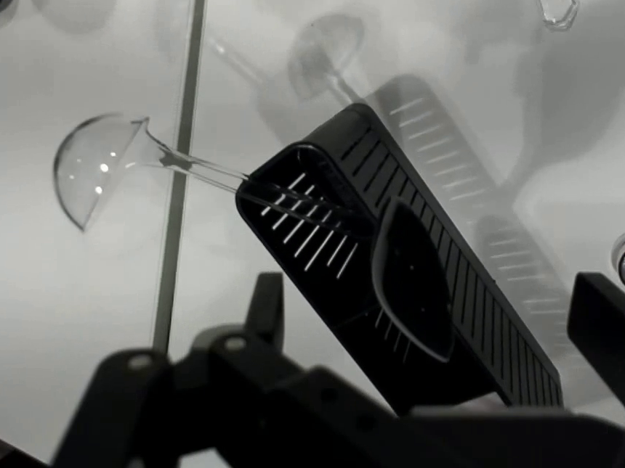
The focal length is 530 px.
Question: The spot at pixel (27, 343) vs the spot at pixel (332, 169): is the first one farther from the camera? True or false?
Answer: true

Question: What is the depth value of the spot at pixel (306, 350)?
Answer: Close to 468 millimeters.

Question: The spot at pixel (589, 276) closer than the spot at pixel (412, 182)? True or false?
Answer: true

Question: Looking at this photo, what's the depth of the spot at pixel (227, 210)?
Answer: Looks like 434 millimeters.

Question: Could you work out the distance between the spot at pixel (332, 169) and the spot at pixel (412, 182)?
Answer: Around 98 millimeters, point to point.

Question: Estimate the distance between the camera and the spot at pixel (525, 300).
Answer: The spot at pixel (525, 300) sits about 373 millimeters away.

